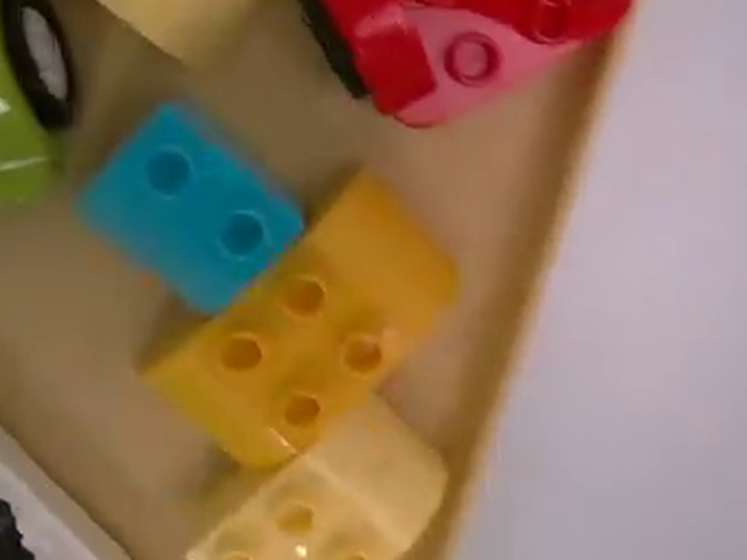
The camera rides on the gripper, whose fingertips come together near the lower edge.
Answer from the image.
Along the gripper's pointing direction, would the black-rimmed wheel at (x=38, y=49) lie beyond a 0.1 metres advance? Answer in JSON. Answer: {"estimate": false}
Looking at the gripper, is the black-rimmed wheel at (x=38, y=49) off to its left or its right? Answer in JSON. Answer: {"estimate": "left"}
